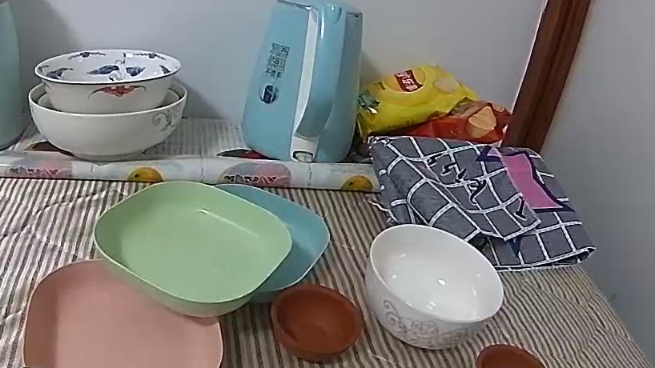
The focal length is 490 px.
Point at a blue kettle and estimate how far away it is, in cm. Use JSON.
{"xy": [303, 97], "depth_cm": 54.6}
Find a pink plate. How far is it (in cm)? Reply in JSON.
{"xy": [115, 350], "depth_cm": 34.8}
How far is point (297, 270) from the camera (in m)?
0.417
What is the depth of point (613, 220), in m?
0.605
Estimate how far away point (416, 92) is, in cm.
64.4
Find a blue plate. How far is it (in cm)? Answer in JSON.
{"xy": [307, 230], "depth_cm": 47.7}
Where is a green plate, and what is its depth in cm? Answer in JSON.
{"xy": [195, 245], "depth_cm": 41.0}
